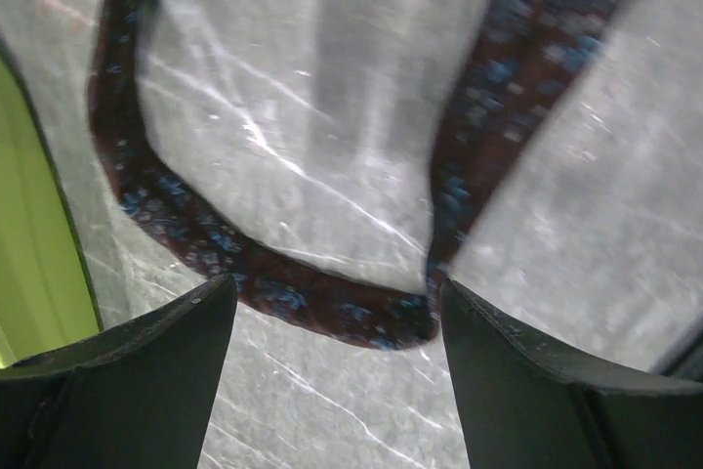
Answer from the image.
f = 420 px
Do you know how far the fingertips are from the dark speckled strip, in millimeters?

112 mm.

